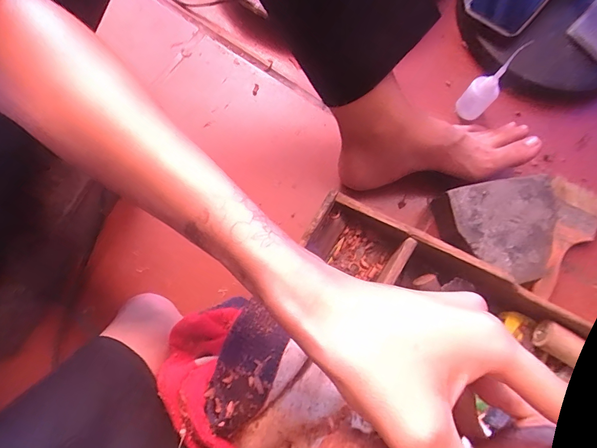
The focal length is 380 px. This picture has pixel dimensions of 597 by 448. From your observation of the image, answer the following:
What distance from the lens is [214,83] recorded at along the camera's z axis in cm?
54.7

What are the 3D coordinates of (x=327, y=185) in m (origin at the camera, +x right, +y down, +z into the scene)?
(0.040, -0.053, 0.520)

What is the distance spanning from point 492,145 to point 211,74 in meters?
0.39

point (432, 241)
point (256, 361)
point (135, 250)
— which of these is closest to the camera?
point (256, 361)

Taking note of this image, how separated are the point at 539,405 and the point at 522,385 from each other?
1.3 centimetres

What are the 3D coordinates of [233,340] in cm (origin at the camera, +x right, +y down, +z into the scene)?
(-5.2, 9.4, 30.7)

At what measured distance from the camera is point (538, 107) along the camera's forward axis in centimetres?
50.1

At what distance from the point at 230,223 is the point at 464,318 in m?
0.12

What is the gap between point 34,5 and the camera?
7.94 inches

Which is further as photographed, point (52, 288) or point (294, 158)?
point (294, 158)

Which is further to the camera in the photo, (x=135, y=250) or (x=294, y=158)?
(x=294, y=158)

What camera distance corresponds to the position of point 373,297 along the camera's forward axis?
0.621 ft

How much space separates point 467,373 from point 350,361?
0.05 m

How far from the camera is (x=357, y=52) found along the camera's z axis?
464 millimetres

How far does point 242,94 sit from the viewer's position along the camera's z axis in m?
0.53

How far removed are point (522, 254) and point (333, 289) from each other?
0.32 metres

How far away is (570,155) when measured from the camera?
49.9 cm

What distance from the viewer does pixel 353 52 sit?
468mm

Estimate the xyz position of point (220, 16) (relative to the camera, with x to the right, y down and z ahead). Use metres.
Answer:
(-0.113, -0.300, 0.550)

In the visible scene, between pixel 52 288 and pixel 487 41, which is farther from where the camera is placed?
pixel 487 41

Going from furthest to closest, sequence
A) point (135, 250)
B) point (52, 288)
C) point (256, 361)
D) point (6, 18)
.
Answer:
point (135, 250) > point (52, 288) > point (256, 361) > point (6, 18)

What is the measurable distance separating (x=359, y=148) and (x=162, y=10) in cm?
36.3

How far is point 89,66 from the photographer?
0.671 feet
